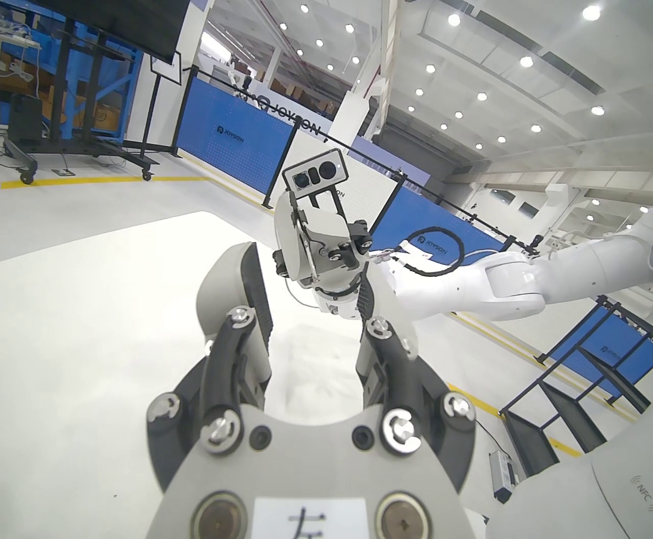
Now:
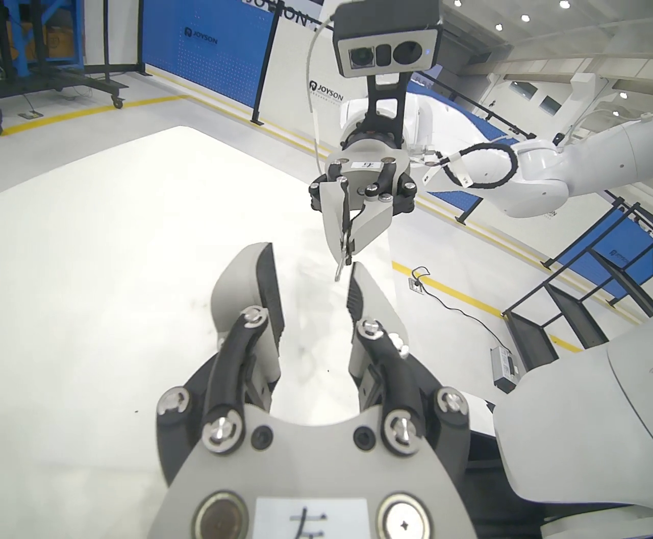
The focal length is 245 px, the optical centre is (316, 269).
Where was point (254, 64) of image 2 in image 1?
[271, 161]
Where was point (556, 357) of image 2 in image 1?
[556, 461]
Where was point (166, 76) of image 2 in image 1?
[194, 160]
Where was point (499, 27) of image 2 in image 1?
[479, 146]
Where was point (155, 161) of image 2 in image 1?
[174, 243]
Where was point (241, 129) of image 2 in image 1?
[252, 211]
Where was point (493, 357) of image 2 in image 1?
[492, 463]
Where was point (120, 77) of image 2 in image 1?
[154, 155]
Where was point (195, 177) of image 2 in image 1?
[207, 261]
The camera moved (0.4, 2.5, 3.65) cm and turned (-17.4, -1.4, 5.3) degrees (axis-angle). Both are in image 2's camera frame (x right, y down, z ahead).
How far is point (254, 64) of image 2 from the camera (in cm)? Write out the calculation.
In image 1: (271, 161)
Lens distortion: too large to triangulate
Depth ≈ 275.6 cm
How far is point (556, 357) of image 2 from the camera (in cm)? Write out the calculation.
In image 1: (556, 461)
Lens distortion: too large to triangulate
Depth ≈ 180.7 cm
